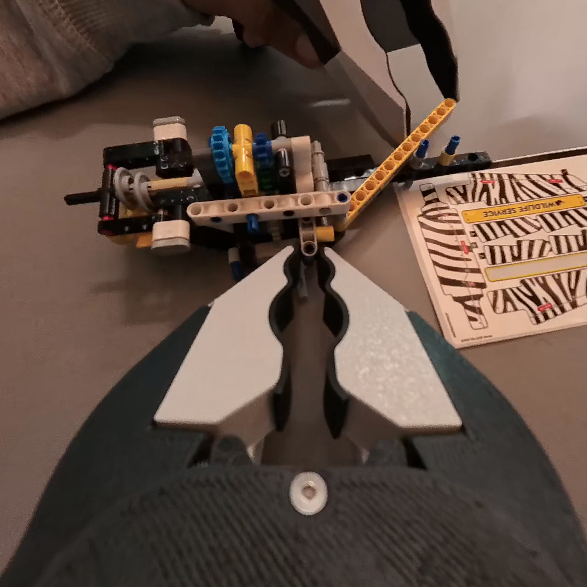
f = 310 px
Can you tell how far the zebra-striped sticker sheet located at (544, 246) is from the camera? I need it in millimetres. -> 166 mm
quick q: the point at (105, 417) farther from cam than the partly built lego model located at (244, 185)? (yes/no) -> no
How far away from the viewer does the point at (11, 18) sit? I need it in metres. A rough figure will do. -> 0.18 m
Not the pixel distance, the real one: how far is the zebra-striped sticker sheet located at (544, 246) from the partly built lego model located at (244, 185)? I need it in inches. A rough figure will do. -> 7 in
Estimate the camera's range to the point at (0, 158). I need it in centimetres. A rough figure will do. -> 20 cm
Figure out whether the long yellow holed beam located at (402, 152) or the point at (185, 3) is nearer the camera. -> the long yellow holed beam located at (402, 152)
